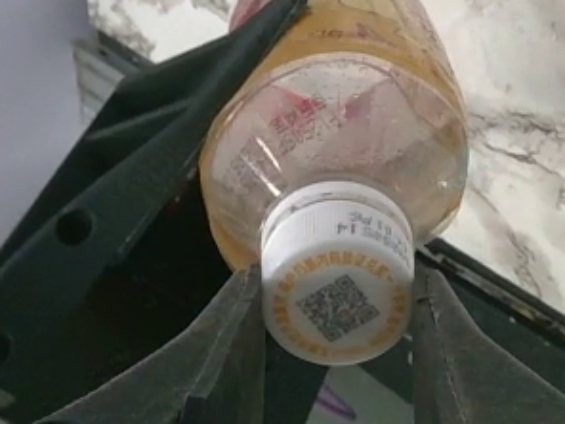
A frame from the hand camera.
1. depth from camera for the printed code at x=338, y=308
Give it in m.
Approximately 0.136 m.
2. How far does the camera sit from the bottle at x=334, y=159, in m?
Roughly 0.163 m from the viewpoint.
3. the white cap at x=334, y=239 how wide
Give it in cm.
I'd estimate 2.7 cm.
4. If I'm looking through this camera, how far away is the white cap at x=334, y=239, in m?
Close to 0.131 m.
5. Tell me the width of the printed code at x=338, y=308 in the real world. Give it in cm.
It's about 1.1 cm across.
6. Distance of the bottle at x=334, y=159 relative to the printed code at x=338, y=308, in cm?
I'd say 3.9 cm.
